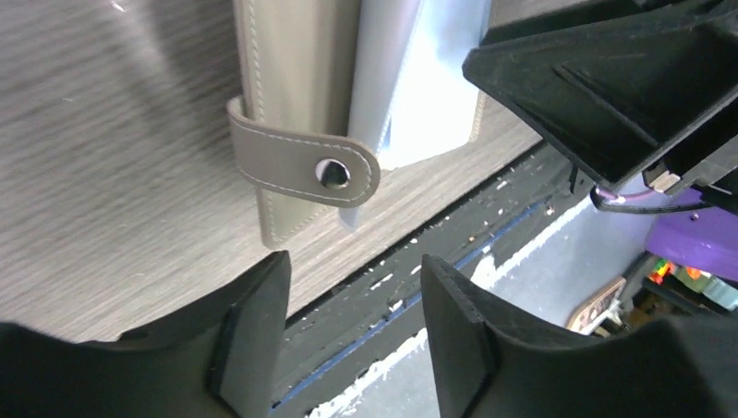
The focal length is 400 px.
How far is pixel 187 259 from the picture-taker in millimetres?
176

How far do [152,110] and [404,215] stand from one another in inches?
6.16

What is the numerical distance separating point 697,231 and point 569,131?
0.632 metres

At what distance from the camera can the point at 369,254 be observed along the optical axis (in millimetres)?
253

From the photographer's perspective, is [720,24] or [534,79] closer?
[720,24]

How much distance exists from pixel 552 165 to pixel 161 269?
30.8 centimetres

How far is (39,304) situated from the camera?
146 mm

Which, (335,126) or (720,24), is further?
(335,126)

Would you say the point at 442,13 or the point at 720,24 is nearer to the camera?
the point at 720,24

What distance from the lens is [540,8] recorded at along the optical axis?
0.236 metres

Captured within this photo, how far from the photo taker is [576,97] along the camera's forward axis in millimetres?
160

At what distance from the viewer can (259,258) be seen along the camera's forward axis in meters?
0.200

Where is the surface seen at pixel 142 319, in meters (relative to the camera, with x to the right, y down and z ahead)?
(-0.102, 0.050, 0.177)

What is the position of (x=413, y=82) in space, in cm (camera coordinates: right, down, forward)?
(2.0, -5.8, 18.5)

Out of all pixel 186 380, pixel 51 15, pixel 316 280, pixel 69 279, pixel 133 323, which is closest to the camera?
pixel 186 380

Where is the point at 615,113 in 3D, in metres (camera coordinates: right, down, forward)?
(0.094, -0.036, 0.152)

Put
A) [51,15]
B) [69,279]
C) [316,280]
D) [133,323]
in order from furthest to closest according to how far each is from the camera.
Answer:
[316,280], [133,323], [69,279], [51,15]

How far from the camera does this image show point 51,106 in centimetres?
12.1

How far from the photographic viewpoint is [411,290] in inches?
11.99

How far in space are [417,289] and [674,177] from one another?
0.189 m

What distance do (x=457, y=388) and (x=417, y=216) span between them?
173 millimetres

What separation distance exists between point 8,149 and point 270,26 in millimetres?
90

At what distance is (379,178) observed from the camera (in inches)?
4.41
